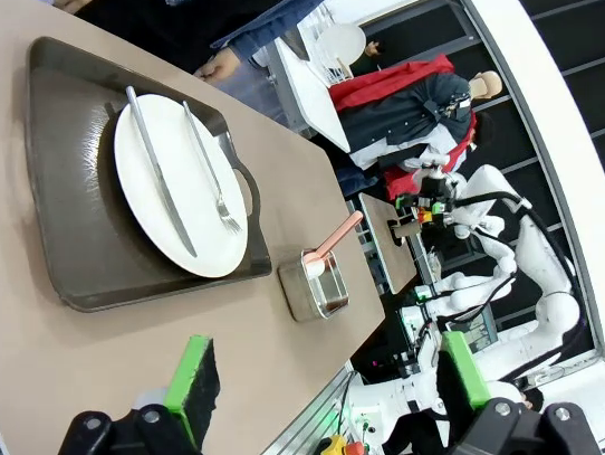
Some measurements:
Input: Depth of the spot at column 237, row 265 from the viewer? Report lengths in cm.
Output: 54.3 cm
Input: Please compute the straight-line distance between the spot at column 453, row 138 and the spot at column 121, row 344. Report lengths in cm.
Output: 201.5 cm
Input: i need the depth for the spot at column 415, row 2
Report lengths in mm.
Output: 4824 mm
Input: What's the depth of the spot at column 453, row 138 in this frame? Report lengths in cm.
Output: 201.5 cm
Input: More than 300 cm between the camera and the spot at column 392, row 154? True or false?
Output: false
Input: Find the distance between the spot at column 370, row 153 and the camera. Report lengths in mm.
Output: 2177 mm
